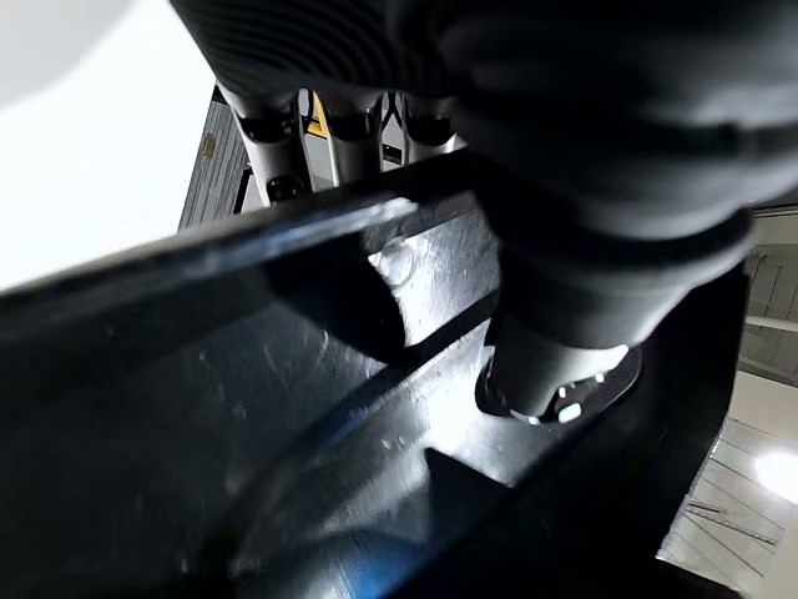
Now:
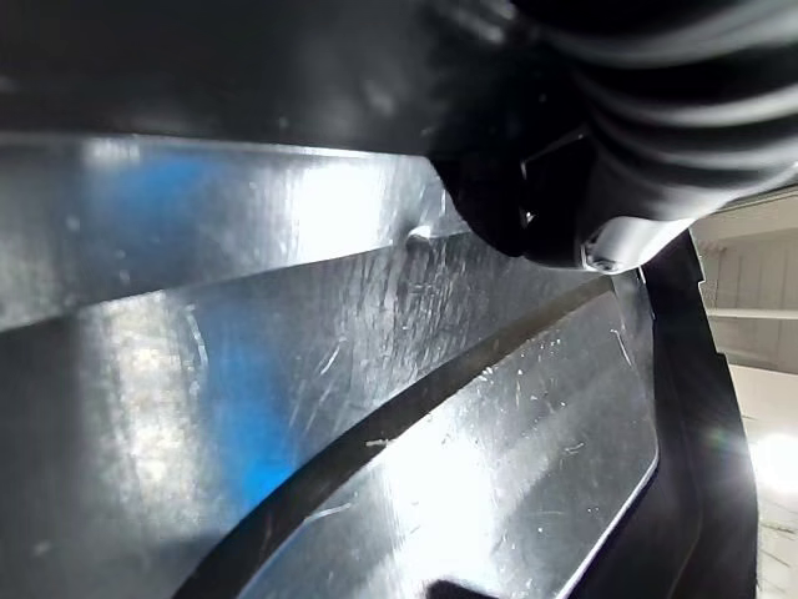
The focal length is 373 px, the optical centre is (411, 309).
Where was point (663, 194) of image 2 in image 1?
moved
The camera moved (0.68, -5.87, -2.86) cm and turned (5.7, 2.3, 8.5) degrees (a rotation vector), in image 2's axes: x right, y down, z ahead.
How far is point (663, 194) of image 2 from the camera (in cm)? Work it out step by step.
Same point in image 1: it moved, so can't triangulate
Depth by eye ≈ 7.3 cm
